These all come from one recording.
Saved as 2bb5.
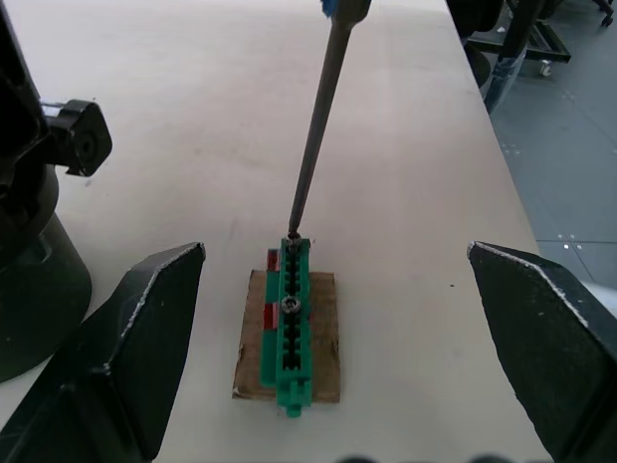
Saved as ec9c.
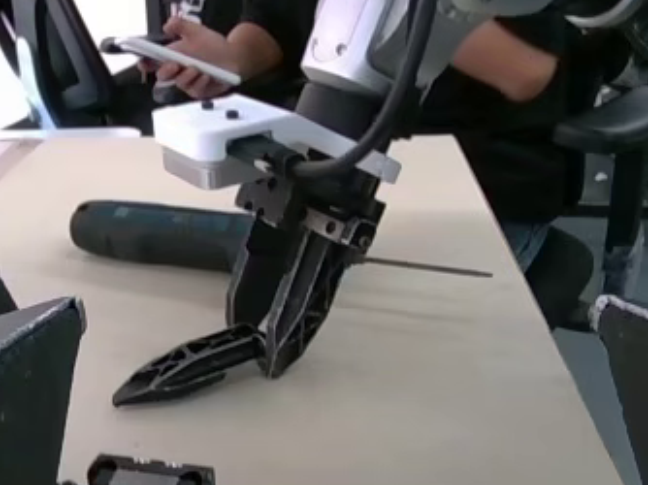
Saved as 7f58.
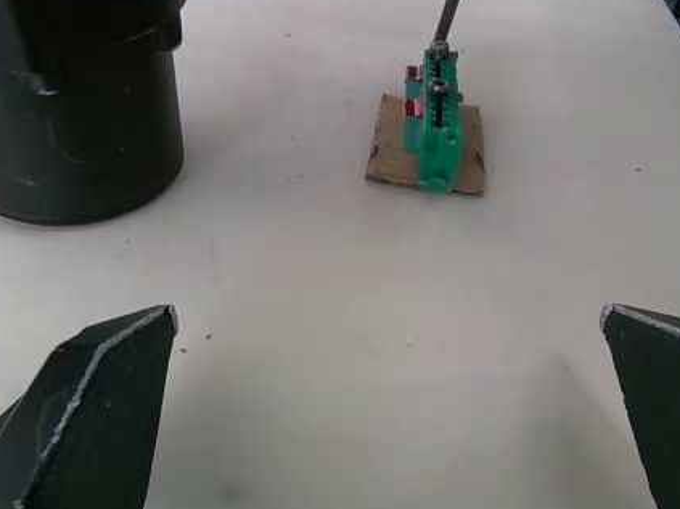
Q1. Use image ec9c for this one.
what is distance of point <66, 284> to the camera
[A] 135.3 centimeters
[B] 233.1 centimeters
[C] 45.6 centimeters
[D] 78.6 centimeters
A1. C

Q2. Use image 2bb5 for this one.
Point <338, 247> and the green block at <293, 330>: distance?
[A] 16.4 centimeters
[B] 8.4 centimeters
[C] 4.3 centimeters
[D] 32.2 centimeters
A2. C

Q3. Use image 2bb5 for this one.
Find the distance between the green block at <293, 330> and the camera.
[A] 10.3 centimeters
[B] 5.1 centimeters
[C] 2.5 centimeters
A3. A

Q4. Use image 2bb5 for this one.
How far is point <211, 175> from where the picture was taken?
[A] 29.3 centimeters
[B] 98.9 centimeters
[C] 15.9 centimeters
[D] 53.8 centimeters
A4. C

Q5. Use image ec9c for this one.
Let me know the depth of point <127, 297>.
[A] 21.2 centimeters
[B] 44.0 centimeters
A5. B

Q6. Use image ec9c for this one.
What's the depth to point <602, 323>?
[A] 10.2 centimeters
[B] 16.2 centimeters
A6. A

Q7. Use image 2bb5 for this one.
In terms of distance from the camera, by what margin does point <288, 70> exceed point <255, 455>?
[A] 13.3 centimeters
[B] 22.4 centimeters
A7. A

